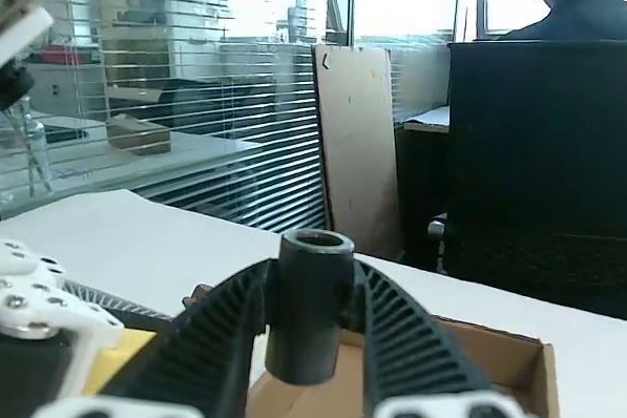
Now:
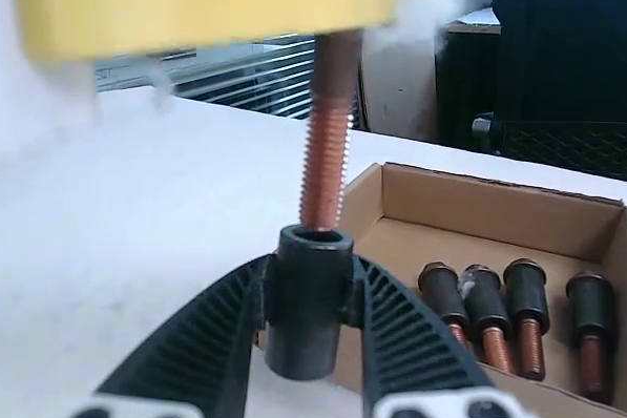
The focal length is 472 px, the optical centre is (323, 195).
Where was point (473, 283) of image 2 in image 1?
hidden
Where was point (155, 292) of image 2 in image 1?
hidden
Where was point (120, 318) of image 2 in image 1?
out of view
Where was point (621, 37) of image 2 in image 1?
[552, 162]
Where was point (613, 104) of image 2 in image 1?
[549, 219]
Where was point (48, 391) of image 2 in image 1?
out of view
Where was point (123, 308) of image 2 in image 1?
out of view
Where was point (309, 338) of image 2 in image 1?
moved
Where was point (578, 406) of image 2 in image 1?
out of view
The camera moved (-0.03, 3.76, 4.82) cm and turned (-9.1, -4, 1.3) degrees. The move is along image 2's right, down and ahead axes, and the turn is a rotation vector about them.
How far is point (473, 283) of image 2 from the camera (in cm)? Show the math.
In image 1: hidden, so can't triangulate
Depth by eye ≈ 23.0 cm
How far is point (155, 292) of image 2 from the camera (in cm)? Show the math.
In image 1: hidden, so can't triangulate
Depth by eye ≈ 27.7 cm
